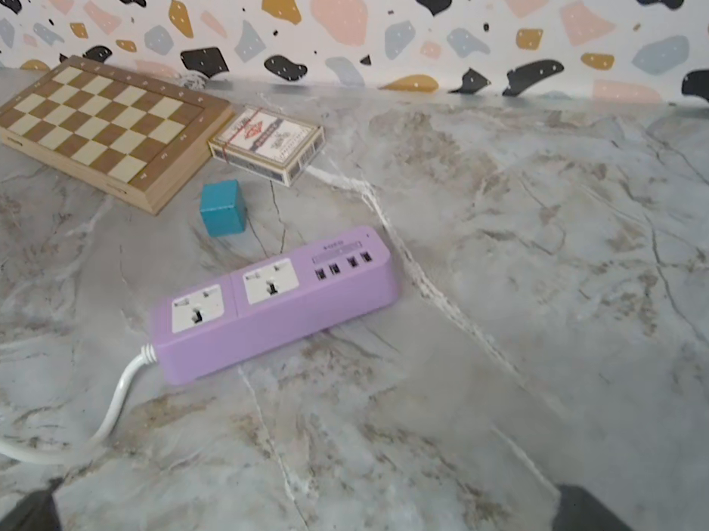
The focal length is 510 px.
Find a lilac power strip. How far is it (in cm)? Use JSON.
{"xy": [295, 294], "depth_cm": 31.3}
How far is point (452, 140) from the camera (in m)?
0.435
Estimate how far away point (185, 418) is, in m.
0.318
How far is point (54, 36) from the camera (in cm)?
62.4
